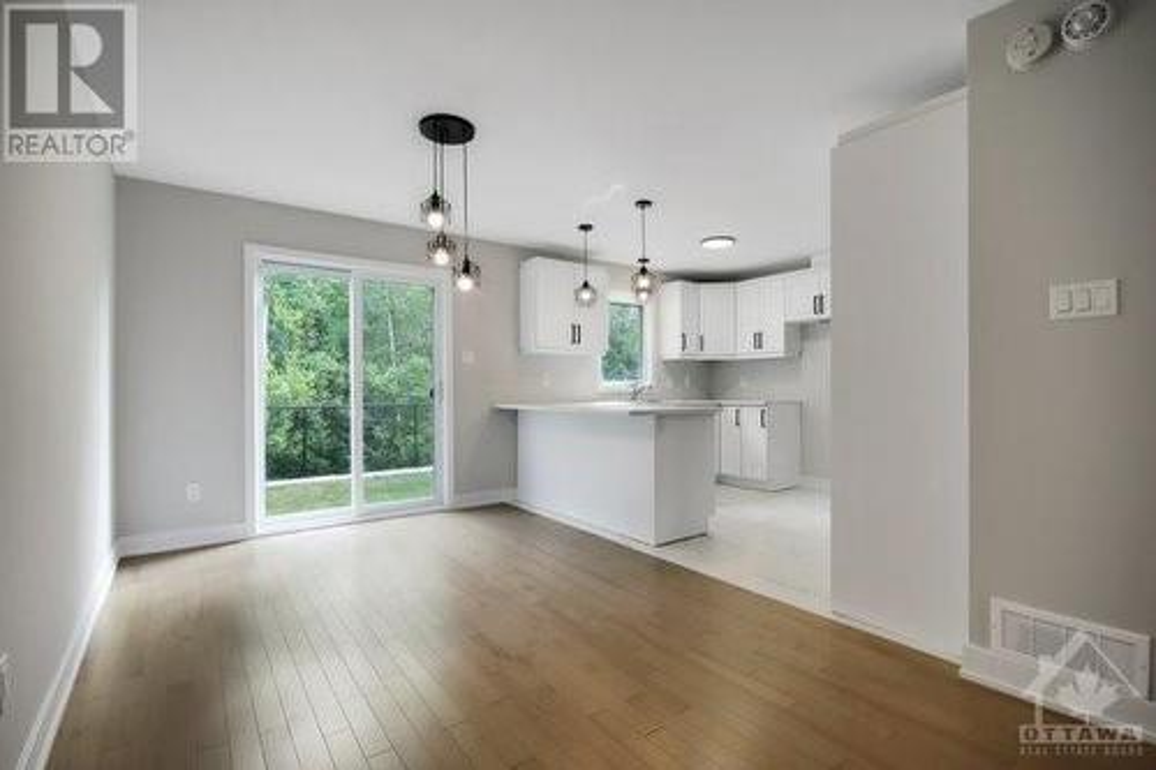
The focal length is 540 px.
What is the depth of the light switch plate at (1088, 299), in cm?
183.0
